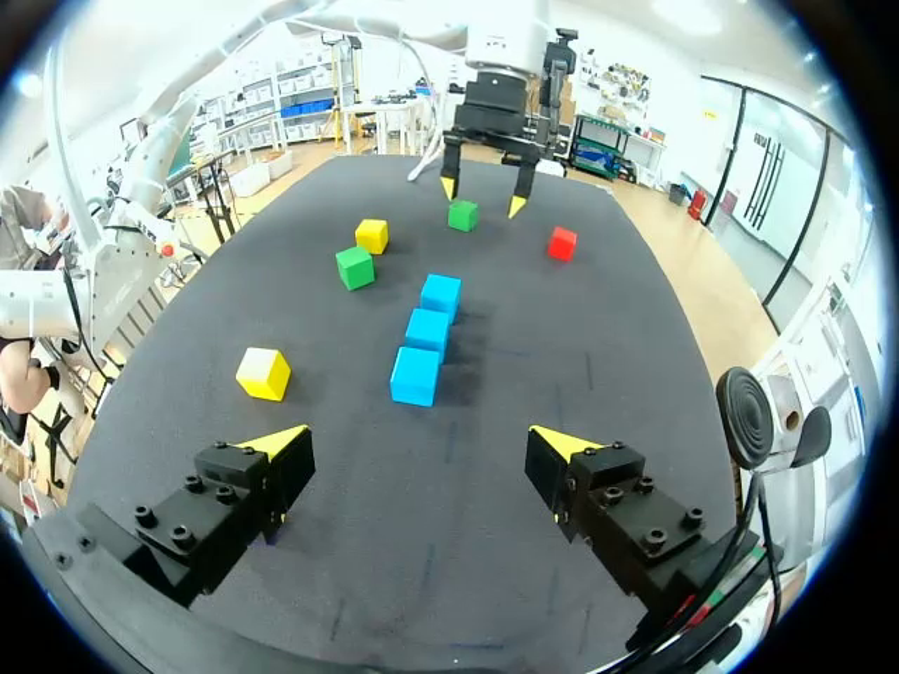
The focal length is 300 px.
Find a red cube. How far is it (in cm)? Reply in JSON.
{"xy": [563, 242], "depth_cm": 33.0}
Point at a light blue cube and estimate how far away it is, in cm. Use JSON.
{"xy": [416, 368], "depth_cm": 20.1}
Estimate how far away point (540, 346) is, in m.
0.254
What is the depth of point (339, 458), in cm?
18.3
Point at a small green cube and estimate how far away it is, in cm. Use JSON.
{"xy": [464, 211], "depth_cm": 36.1}
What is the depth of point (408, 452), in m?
0.189
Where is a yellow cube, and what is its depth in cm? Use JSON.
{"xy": [263, 372], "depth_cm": 19.1}
